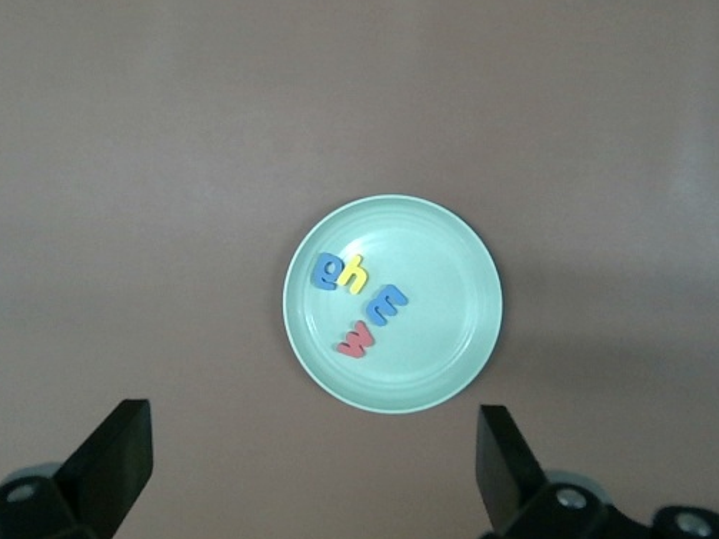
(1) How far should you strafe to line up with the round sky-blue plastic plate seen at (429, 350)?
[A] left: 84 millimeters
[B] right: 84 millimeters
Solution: B
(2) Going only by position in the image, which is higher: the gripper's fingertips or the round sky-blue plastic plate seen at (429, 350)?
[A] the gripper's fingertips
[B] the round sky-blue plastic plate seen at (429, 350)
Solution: B
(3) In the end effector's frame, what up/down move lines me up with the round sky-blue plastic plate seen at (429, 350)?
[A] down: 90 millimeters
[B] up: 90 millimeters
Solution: A
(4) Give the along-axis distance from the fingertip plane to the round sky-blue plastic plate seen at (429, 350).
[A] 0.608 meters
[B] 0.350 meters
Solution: B
